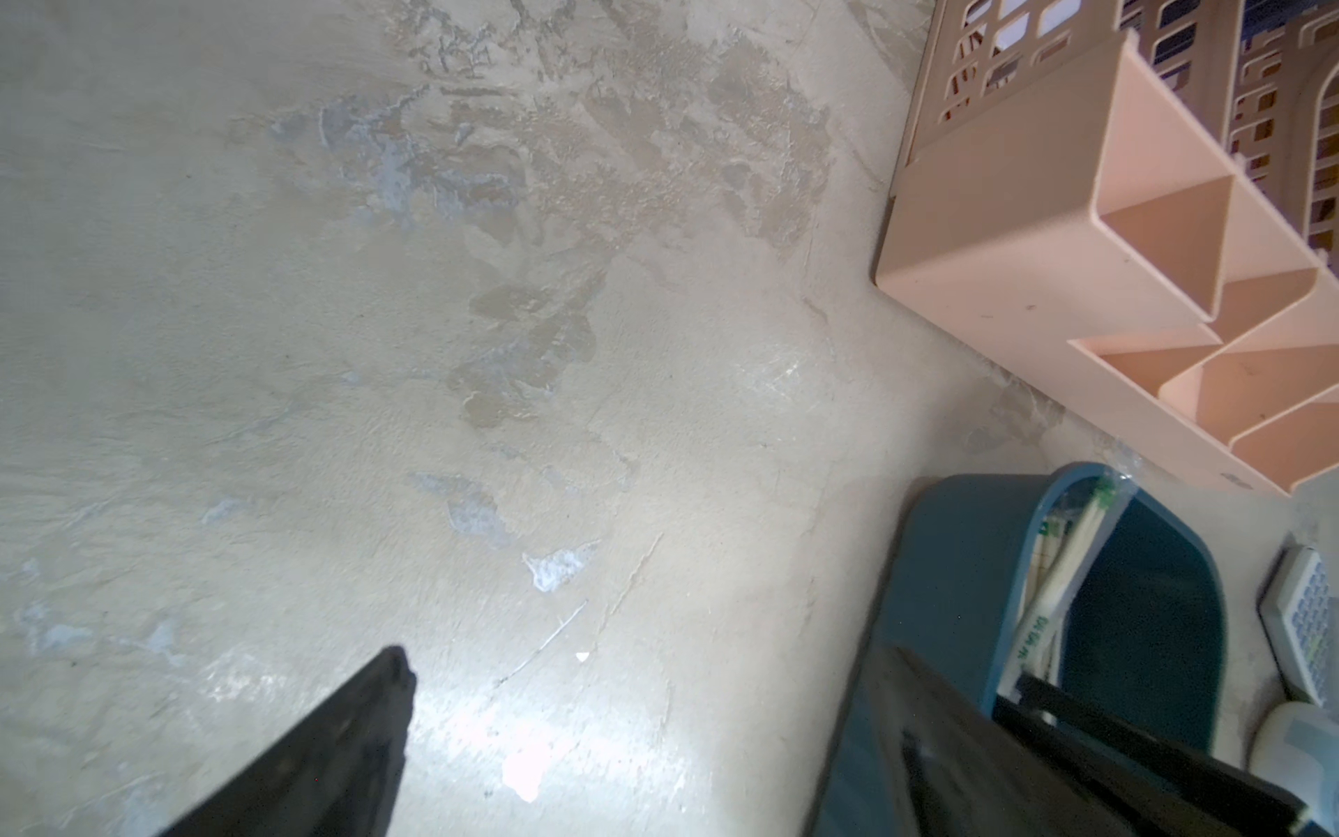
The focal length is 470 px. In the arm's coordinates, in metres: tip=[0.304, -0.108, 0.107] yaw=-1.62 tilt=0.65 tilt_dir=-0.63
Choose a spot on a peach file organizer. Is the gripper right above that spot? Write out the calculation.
Peach file organizer: at (1087, 239)
Where the gripper would land: (557, 562)
Gap right in the image ≈ 0.161 m
Gap up in the image ≈ 0.108 m
Image right, in the arm's axes = (cos(yaw), sin(yaw)) = (cos(-1.62), sin(-1.62)) = (-0.049, -0.999)
Image up, in the arm's axes = (-sin(yaw), cos(yaw)) = (0.999, -0.049)
Move = gap right × image right + gap up × image up = 0.161 × (-0.049, -0.999) + 0.108 × (0.999, -0.049) = (0.100, -0.166) m
Goal = tip + move = (0.304, -0.108) + (0.100, -0.166) = (0.404, -0.274) m
Distance to move = √(0.100² + (-0.166)²) = 0.194 m
Lined up (within 0.02 m)? 0.194 ≥ 0.02, so no
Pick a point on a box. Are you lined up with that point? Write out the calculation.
Box: at (957, 566)
Where the gripper would land: (557, 562)
Gap right in the image ≈ 0.156 m
Gap up in the image ≈ -0.005 m
Image right, in the arm's axes = (cos(yaw), sin(yaw)) = (cos(-1.62), sin(-1.62)) = (-0.049, -0.999)
Image up, in the arm's axes = (-sin(yaw), cos(yaw)) = (0.999, -0.049)
Move = gap right × image right + gap up × image up = 0.156 × (-0.049, -0.999) + (-0.005) × (0.999, -0.049) = (-0.013, -0.156) m
Goal = tip + move = (0.304, -0.108) + (-0.013, -0.156) = (0.291, -0.264) m
Distance to move = √((-0.013)² + (-0.156)²) = 0.157 m
Lined up (within 0.02 m)? 0.157 ≥ 0.02, so no
